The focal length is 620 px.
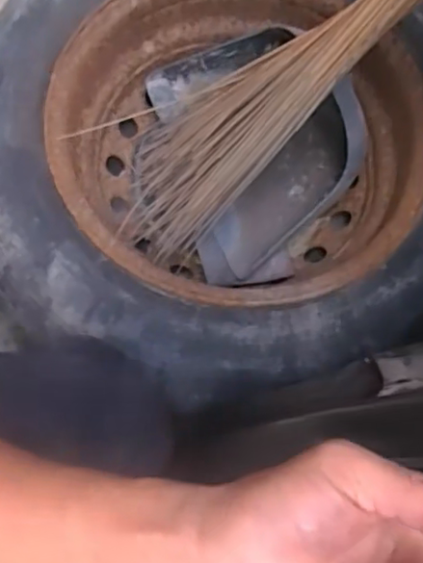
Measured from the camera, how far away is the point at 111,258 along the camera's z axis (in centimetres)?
59.7

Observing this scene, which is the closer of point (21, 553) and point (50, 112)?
point (21, 553)

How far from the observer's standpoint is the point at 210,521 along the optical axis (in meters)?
0.271

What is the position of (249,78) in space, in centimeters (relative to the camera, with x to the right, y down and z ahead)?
(3.4, -18.5, 56.6)

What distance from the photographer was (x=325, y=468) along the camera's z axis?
263 mm

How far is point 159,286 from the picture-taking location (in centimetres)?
59.0

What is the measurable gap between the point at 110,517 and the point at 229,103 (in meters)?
0.417

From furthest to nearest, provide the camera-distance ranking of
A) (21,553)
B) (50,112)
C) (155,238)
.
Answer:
(155,238) → (50,112) → (21,553)

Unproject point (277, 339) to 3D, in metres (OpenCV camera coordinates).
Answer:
(0.060, 0.052, 0.571)

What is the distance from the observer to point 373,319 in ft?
1.882

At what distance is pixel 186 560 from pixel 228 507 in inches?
1.14

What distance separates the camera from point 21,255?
0.575 metres

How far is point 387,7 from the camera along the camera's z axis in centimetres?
45.3

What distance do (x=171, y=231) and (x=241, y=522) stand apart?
0.446 metres

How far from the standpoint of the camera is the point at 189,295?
0.590 m

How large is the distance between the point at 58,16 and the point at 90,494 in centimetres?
53.9

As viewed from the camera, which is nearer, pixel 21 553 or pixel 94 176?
pixel 21 553

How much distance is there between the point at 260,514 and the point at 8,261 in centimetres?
39.9

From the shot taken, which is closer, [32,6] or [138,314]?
[138,314]

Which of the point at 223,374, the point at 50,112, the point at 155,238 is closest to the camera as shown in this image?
the point at 223,374

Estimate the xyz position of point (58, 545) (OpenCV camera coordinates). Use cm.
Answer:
(-7.1, 12.1, 28.6)

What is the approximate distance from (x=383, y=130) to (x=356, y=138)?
112 mm

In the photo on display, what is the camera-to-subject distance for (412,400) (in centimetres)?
32.7
